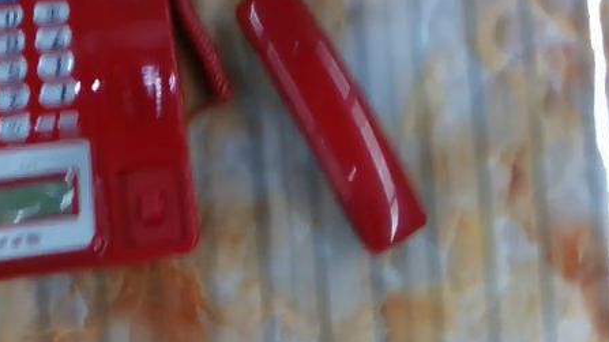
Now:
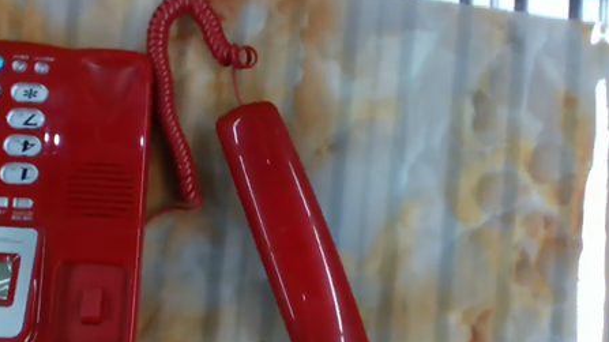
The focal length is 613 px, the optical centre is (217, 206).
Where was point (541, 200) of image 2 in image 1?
[558, 32]
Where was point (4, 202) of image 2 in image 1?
[50, 123]
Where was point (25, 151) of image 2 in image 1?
[59, 70]
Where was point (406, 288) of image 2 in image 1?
[443, 141]
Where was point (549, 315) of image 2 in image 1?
[583, 141]
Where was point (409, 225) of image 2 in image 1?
[436, 80]
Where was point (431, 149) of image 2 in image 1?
[445, 2]
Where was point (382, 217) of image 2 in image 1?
[409, 77]
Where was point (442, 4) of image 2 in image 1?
out of view
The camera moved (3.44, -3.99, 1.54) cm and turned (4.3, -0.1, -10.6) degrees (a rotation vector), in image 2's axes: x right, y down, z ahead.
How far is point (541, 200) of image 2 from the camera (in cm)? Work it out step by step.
Same point in image 1: (558, 32)
Lens distortion: small
With the camera's turn undone = (558, 32) rotated by (-4.3, 0.1, 10.6) degrees = (576, 145)
Parallax in y = 145 − 200 = -55 px
Pixels from centre = 145 − 206 = -61 px
Depth = (focal length × move down − pixels from centre × move ahead) ÷ parallax = (613 × (-3.99) − (-61) × 1.54) ÷ (-55) = (-2445.87 − (-93.94)) ÷ (-55) = -2351.93 ÷ (-55) = 42.8 cm
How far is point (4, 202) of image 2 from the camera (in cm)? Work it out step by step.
Same point in image 1: (50, 123)
Lens distortion: small
With the camera's turn undone = (50, 123) rotated by (-4.3, 0.1, 10.6) degrees = (66, 140)
Parallax in x = 66 − 4 = 62 px
Pixels from centre = 66 − 217 = -151 px
Depth = (focal length × move right − pixels from centre × move ahead) ÷ parallax = (613 × 3.44 − (-151) × 1.54) ÷ 62 = (2108.72 − (-232.54)) ÷ 62 = 2341.26 ÷ 62 = 37.8 cm
